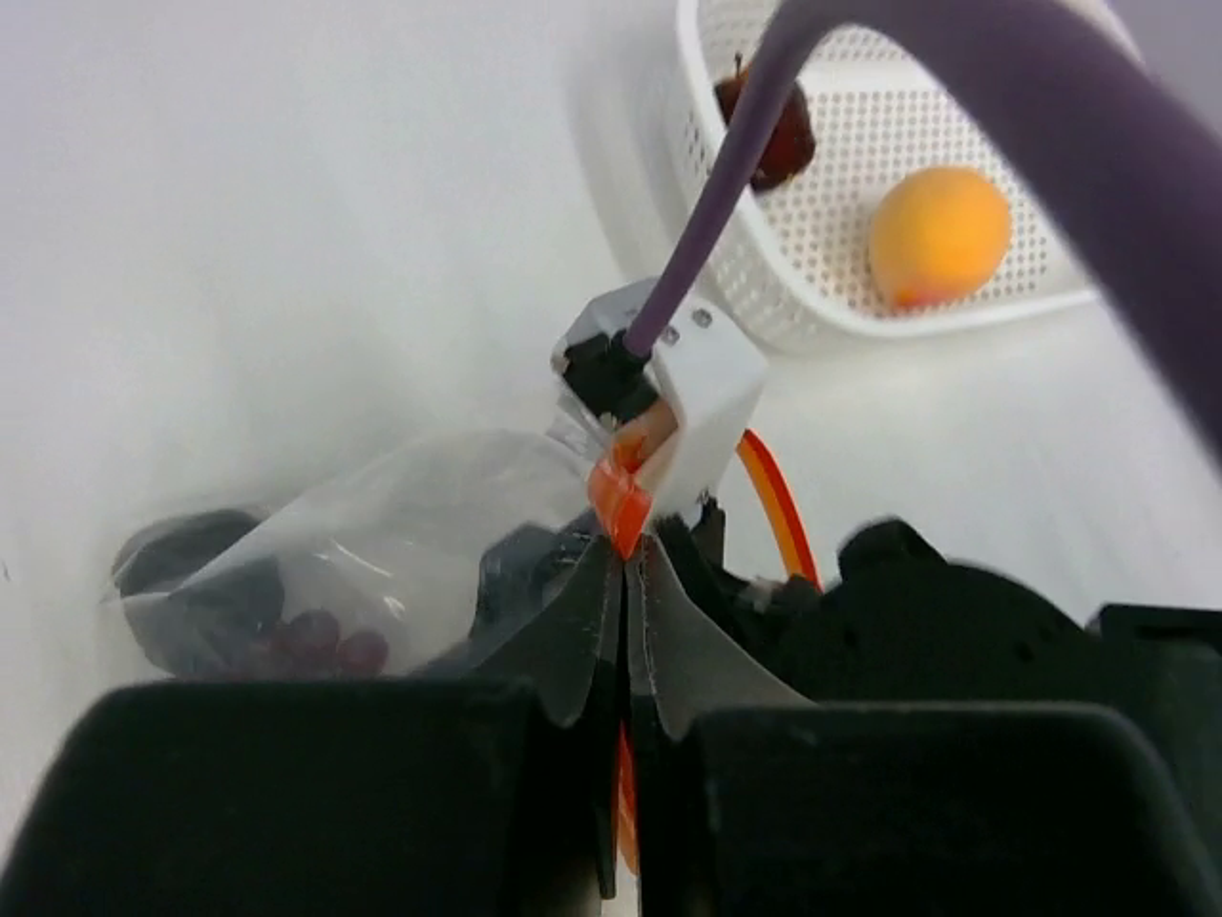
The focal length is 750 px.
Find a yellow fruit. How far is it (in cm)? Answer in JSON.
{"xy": [940, 234], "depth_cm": 42.4}
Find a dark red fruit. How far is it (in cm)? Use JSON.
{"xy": [791, 144], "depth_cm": 41.9}
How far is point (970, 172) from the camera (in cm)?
43.2
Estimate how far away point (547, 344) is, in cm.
40.0
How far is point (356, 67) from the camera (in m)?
0.41
